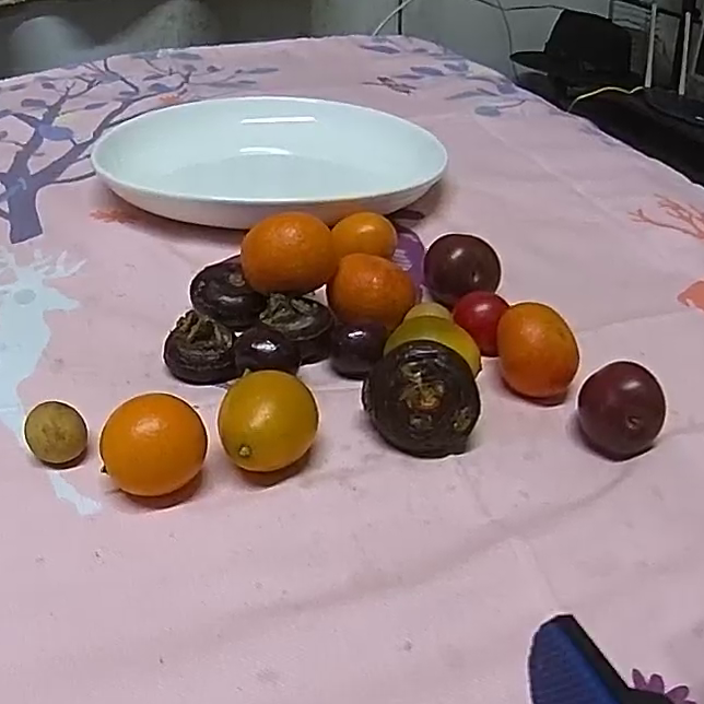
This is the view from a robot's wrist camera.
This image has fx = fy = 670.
<question>Turning the camera which way, right or left, would succeed in moving the orange at <150, 441> toward the centre of the frame?</question>
<answer>Left.</answer>
<question>Someone directly behind the camera, looking where it looks, wants to face the orange at <150, 441>. Should they turn right or left?</question>
<answer>Left.</answer>
